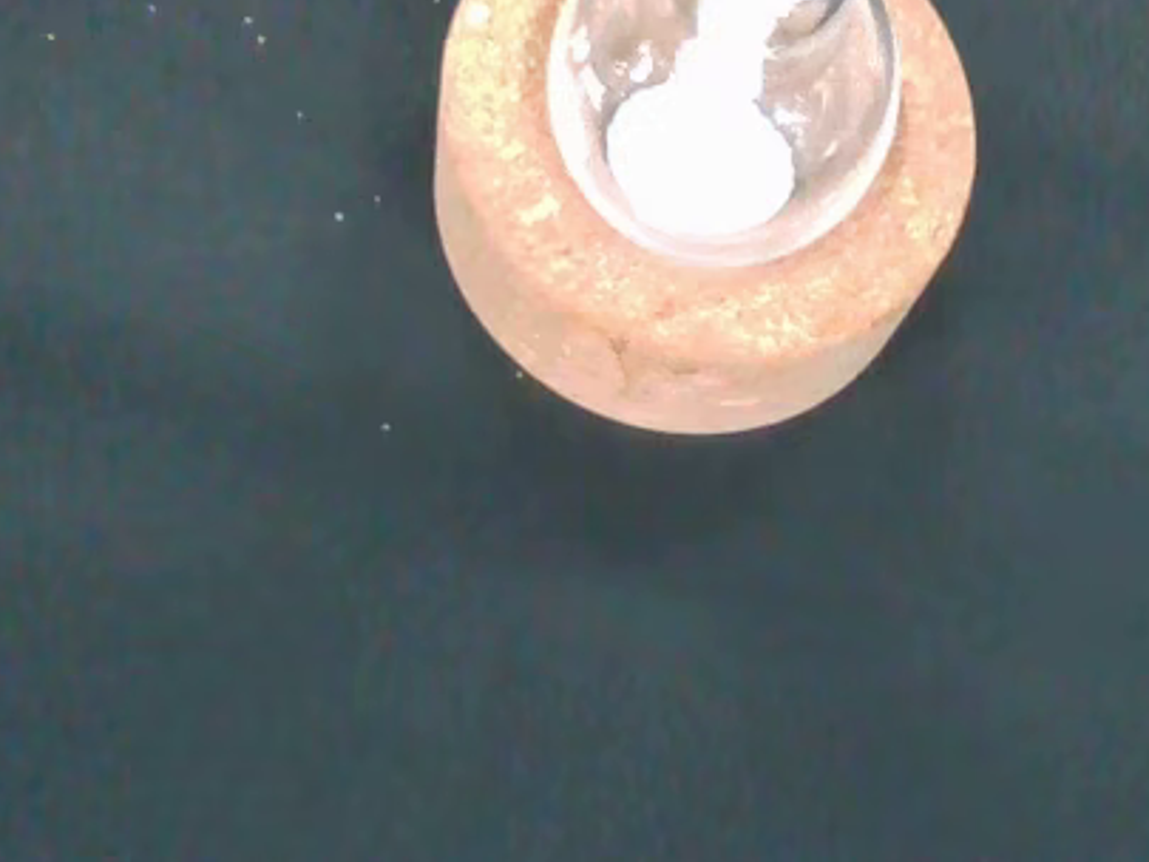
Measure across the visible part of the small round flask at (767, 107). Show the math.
Physical size ≈ 4.9 cm
Edge pixels: (551, 107), (897, 107)
Size in pixels = 897 − 551 = 346 px
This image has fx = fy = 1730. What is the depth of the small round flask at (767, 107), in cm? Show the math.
Depth = focal length × physical size / size in pixels = 1730 × 4.9 / 346 = 24.5 cm
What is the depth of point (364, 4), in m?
0.276
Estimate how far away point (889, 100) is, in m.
0.246
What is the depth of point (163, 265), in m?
0.259
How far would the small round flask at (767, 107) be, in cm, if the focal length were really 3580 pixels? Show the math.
Depth = focal length × physical size / size in pixels = 3580 × 4.9 / 346 = 50.7 cm
